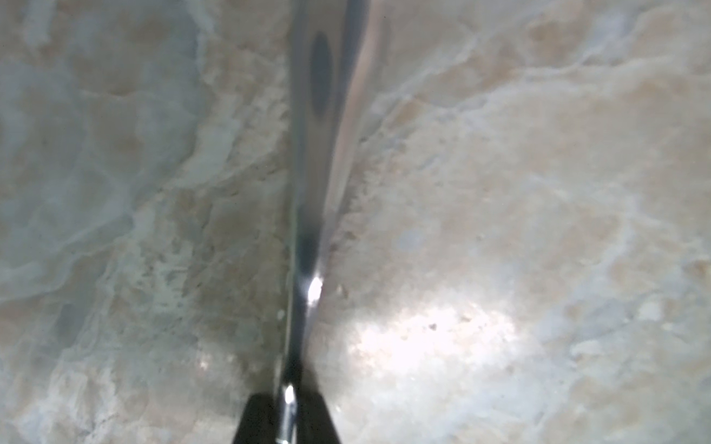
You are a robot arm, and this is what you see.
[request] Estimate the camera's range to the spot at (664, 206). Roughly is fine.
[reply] ~9 cm.
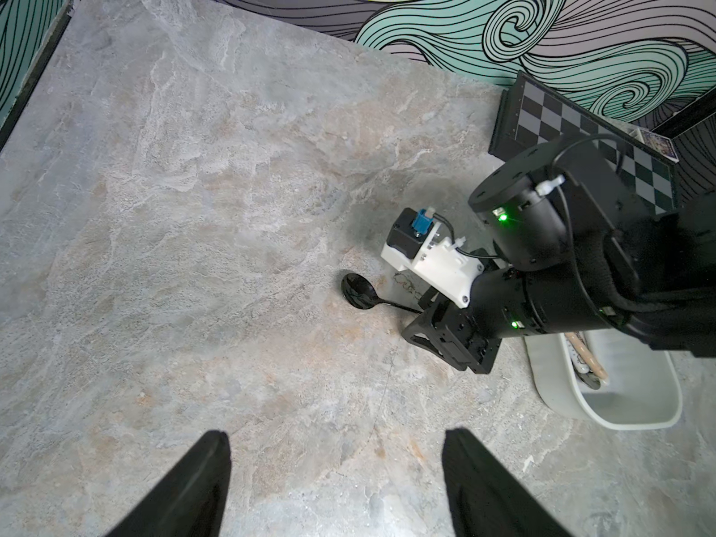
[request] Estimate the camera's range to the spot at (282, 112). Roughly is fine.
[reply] ~44 cm.
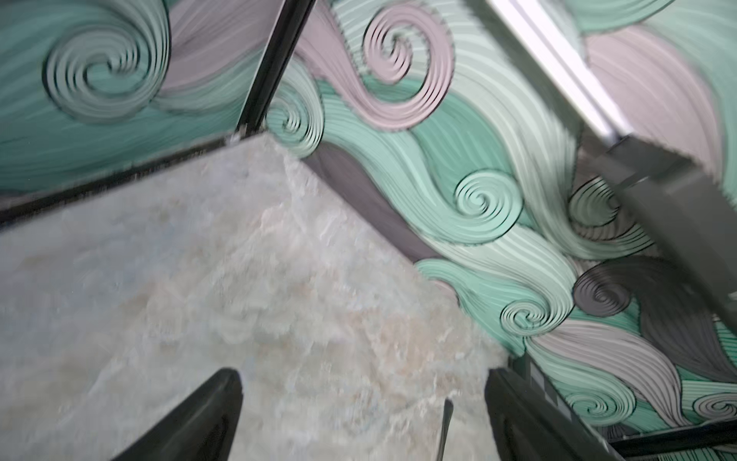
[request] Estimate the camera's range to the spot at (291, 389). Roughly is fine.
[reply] ~27 cm.
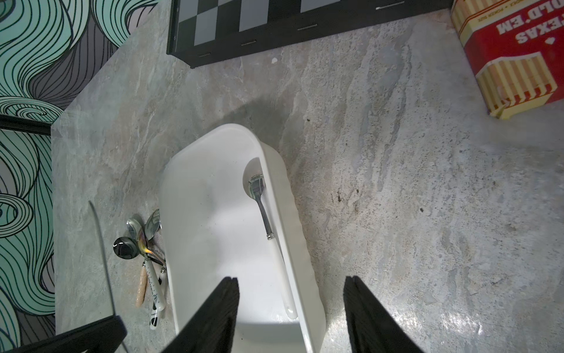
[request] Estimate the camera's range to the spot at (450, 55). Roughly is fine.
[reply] ~17 cm.
